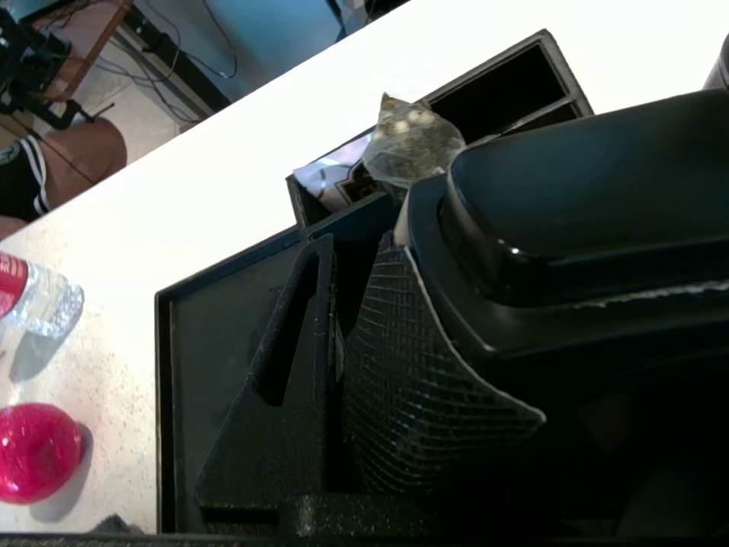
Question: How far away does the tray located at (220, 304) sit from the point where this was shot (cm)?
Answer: around 40.9cm

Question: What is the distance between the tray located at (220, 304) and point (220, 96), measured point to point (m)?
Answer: around 1.222m

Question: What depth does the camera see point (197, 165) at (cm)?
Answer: around 50.0cm

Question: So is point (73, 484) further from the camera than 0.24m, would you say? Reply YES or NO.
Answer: YES

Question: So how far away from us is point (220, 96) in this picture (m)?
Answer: around 1.452m

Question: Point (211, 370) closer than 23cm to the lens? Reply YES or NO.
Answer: NO

